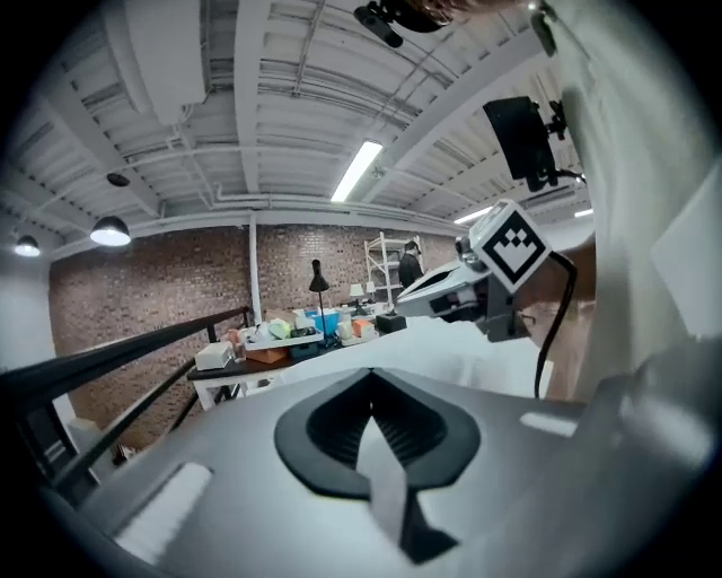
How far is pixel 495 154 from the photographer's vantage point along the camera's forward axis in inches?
81.06

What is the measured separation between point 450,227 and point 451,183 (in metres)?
2.083

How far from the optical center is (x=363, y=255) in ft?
11.560

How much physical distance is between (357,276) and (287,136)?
2576mm

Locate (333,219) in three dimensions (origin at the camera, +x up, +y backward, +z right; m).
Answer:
(1.321, -3.259, -0.648)

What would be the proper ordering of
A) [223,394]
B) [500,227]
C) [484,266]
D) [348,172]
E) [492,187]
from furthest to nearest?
[492,187] > [348,172] > [223,394] > [484,266] > [500,227]

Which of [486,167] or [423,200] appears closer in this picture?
[486,167]

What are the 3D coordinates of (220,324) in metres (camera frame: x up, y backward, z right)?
(-0.630, -2.237, -2.341)

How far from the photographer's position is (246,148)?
4.039 ft

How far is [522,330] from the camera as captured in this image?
15.9 centimetres

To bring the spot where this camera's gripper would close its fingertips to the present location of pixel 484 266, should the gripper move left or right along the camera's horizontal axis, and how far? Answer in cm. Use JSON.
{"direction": "right", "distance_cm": 11.3}

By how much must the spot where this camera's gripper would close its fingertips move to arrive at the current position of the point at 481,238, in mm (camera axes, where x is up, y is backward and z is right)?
(96, -25, 96)

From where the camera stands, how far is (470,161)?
2384 millimetres

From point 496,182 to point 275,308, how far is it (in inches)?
203.21

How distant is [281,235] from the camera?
2816 mm

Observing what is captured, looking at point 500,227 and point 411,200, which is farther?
point 411,200

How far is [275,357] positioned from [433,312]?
82.6 centimetres

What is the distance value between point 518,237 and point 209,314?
3385mm

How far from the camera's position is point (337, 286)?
321.0cm

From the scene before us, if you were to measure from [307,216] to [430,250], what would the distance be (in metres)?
3.237

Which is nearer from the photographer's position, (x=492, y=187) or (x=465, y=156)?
(x=465, y=156)

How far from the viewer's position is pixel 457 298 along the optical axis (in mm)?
175

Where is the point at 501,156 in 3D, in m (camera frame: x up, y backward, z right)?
(2.158, -1.981, 2.259)

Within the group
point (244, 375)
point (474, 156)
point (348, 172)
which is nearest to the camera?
point (244, 375)

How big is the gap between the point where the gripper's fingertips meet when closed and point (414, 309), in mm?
110

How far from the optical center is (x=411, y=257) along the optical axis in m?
2.067

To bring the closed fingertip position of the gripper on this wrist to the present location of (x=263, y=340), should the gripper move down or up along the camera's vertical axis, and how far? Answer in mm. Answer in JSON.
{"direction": "down", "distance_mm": 207}
